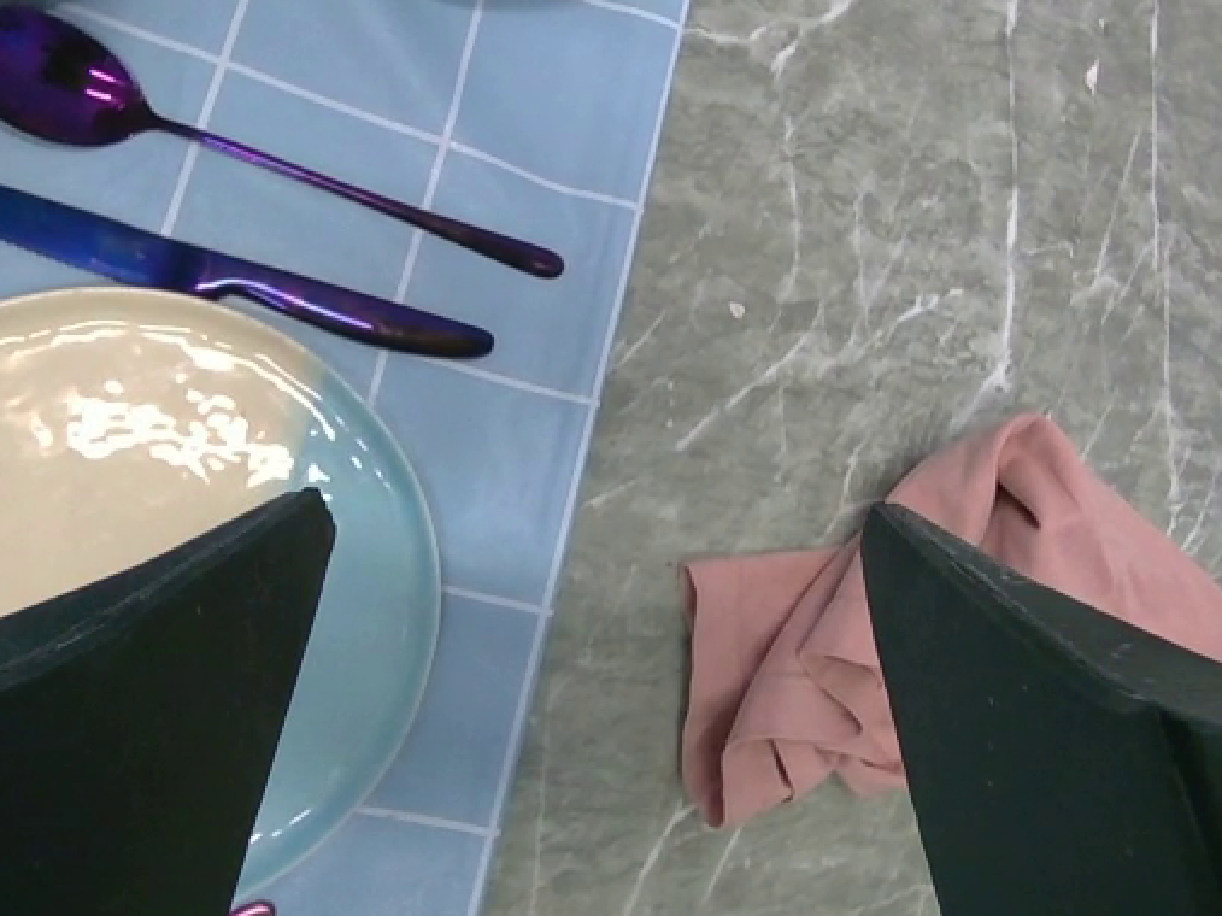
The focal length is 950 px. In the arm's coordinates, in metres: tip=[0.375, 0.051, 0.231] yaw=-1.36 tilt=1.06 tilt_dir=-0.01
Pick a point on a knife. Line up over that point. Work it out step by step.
Knife: pixel (119, 251)
Spot straight below the gripper: (401, 528)
Gap right in the picture ≈ -0.099 m
Gap up in the picture ≈ 0.091 m
Picture right, in the arm's axes = (cos(yaw), sin(yaw)) = (cos(-1.36), sin(-1.36)) = (0.209, -0.978)
Picture up, in the arm's axes = (-sin(yaw), cos(yaw)) = (0.978, 0.209)
Move = gap right × picture right + gap up × picture up = -0.099 × (0.209, -0.978) + 0.091 × (0.978, 0.209) = (0.068, 0.116) m
Target = tip + move = (0.375, 0.051) + (0.068, 0.116) = (0.443, 0.167) m
Length of the move = √(0.068² + 0.116²) = 0.134 m
Lined up already (within 0.02 m)? 0.134 ≥ 0.02, so no
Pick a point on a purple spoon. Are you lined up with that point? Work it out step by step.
Purple spoon: pixel (34, 71)
Spot straight below the gripper: (401, 528)
Gap right in the picture ≈ -0.125 m
Gap up in the picture ≈ 0.139 m
Picture right, in the arm's axes = (cos(yaw), sin(yaw)) = (cos(-1.36), sin(-1.36)) = (0.209, -0.978)
Picture up, in the arm's axes = (-sin(yaw), cos(yaw)) = (0.978, 0.209)
Move = gap right × picture right + gap up × picture up = -0.125 × (0.209, -0.978) + 0.139 × (0.978, 0.209) = (0.110, 0.151) m
Target = tip + move = (0.375, 0.051) + (0.110, 0.151) = (0.485, 0.202) m
Length of the move = √(0.110² + 0.151²) = 0.187 m
Lined up (within 0.02 m)? 0.187 ≥ 0.02, so no
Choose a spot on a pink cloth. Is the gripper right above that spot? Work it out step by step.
Pink cloth: pixel (789, 709)
Spot straight below the gripper: (401, 528)
Gap right in the picture ≈ 0.146 m
Gap up in the picture ≈ -0.067 m
Picture right, in the arm's axes = (cos(yaw), sin(yaw)) = (cos(-1.36), sin(-1.36)) = (0.209, -0.978)
Picture up, in the arm's axes = (-sin(yaw), cos(yaw)) = (0.978, 0.209)
Move = gap right × picture right + gap up × picture up = 0.146 × (0.209, -0.978) + (-0.067) × (0.978, 0.209) = (-0.035, -0.157) m
Target = tip + move = (0.375, 0.051) + (-0.035, -0.157) = (0.340, -0.106) m
Length of the move = √((-0.035)² + (-0.157)²) = 0.161 m
Lined up (within 0.02 m)? 0.161 ≥ 0.02, so no
